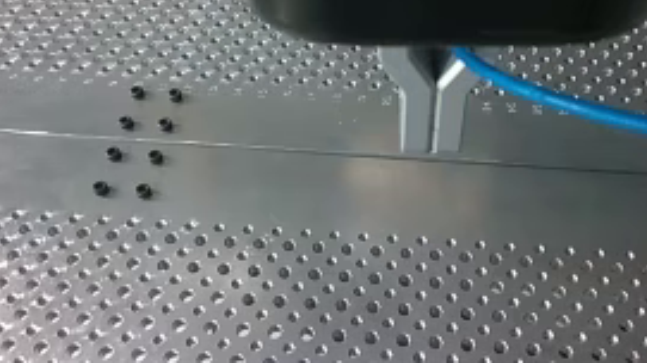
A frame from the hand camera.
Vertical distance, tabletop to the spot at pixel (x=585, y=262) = 0.0 cm
